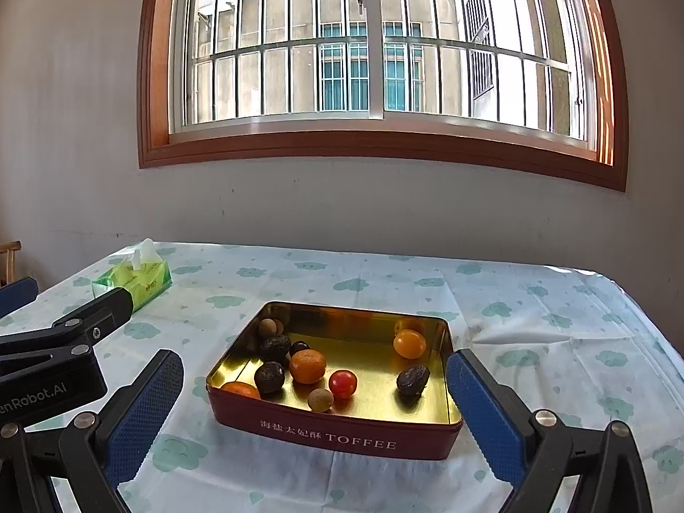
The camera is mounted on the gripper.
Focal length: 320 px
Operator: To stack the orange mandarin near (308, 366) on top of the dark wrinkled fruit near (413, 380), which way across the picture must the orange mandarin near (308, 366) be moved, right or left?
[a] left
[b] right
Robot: [b]
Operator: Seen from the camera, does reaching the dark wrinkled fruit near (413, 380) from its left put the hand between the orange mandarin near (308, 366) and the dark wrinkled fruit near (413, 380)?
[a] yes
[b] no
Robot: [a]
